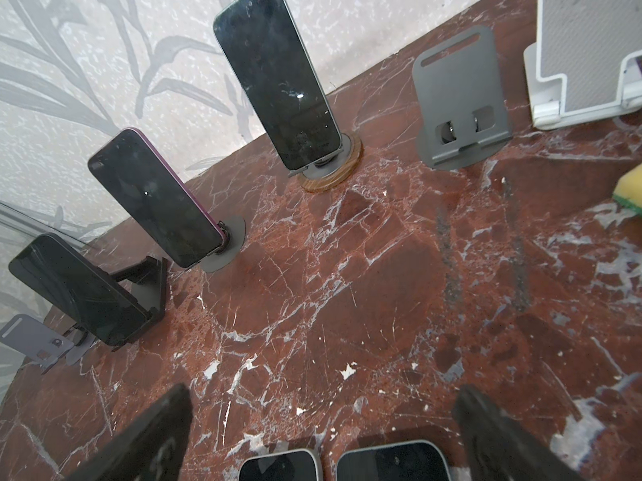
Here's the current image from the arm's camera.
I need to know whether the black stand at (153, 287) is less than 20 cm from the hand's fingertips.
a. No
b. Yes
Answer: a
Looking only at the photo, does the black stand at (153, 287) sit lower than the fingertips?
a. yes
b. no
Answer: b
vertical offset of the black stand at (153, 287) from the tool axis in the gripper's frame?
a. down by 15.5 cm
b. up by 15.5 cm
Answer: a
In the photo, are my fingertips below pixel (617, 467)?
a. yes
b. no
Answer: b
